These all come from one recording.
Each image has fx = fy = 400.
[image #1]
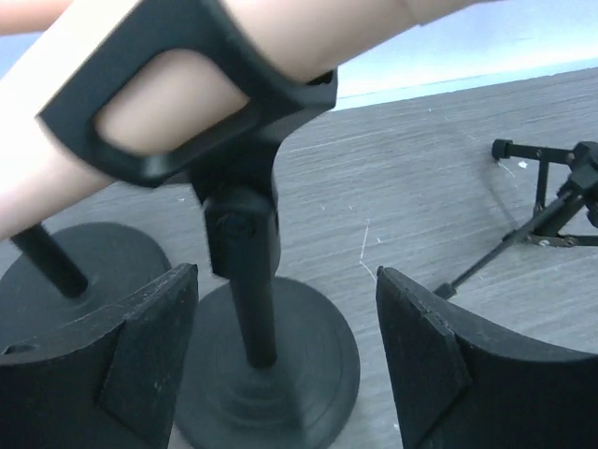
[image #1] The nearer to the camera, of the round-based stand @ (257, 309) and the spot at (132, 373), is the spot at (132, 373).
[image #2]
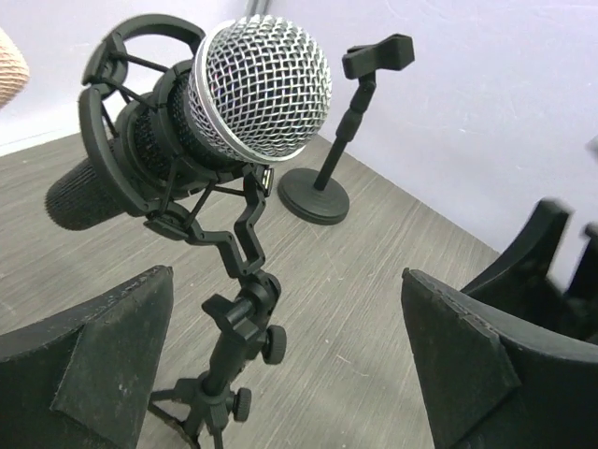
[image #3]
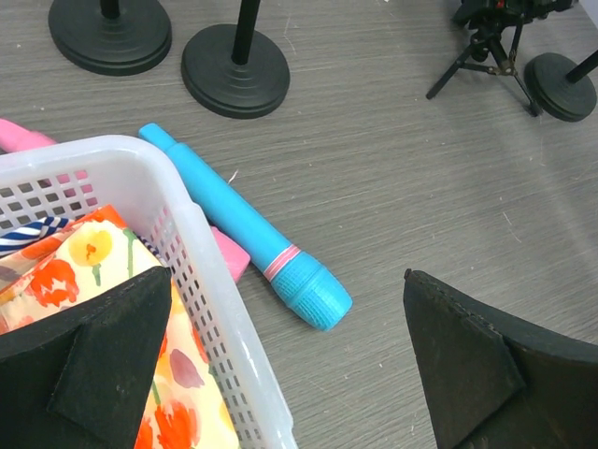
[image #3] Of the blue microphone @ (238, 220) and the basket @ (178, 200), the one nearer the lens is the basket.
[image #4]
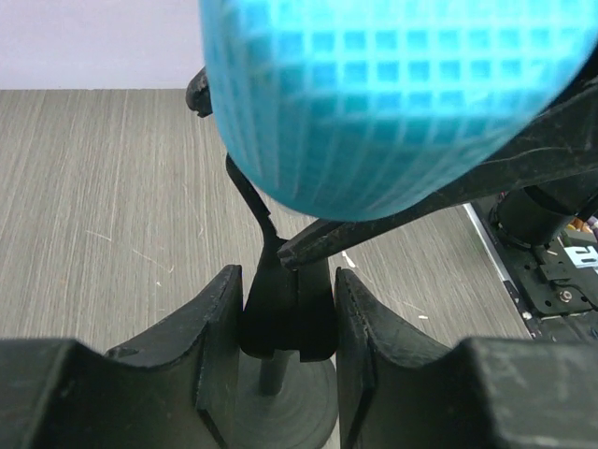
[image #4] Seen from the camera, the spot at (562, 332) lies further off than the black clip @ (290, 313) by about 24.7cm.
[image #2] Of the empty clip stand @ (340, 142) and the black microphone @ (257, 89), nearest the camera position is the black microphone.
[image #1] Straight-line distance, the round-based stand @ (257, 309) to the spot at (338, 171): 19.5cm.
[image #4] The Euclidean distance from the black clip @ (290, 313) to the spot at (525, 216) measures 35.4cm.
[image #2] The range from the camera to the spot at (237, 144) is 13.8cm.
